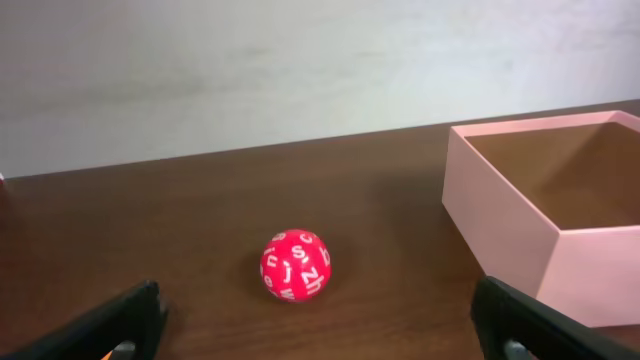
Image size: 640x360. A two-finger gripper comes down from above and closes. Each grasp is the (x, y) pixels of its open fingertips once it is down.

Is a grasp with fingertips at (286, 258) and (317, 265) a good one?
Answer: No

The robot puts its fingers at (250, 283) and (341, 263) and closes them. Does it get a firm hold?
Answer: Yes

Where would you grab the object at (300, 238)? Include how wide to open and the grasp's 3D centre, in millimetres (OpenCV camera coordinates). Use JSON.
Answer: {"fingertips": [[259, 300], [325, 241]], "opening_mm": 86, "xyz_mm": [-23, 78, 291]}

